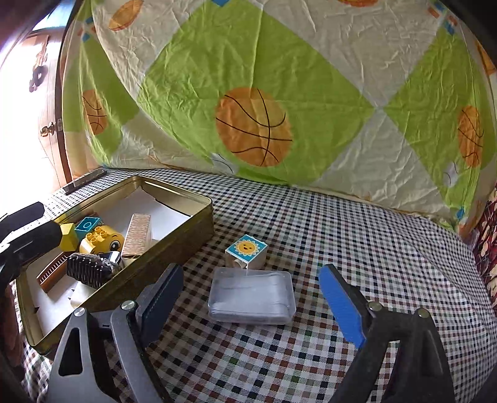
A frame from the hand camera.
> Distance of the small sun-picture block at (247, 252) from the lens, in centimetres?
20.0
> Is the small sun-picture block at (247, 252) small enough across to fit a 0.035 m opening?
no
